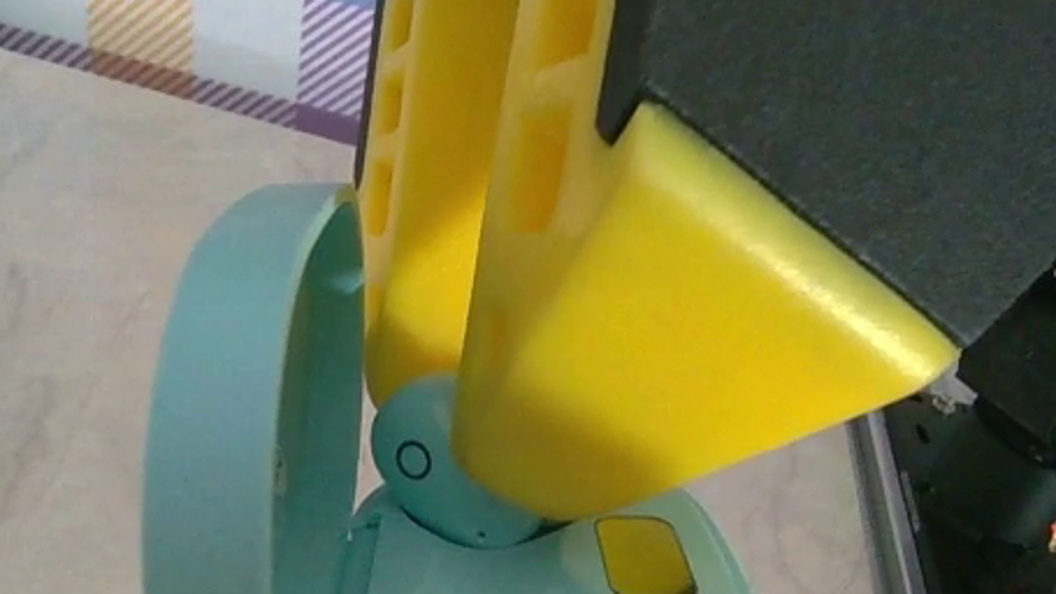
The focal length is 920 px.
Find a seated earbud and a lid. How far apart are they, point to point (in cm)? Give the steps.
Seated earbud: at (416, 462), depth ≈ 9.2 cm
Lid: at (258, 393), depth ≈ 5.8 cm
Difference in the image plane ≈ 1.0 cm
Depth difference = 9.2 − 5.8 = 3.4 cm
Distance = √(difference in the image plane² + depth difference²) = √(1.0² + 3.4²) = 3.5 cm
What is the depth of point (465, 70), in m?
0.104
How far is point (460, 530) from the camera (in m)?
0.090
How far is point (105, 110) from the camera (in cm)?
63.0
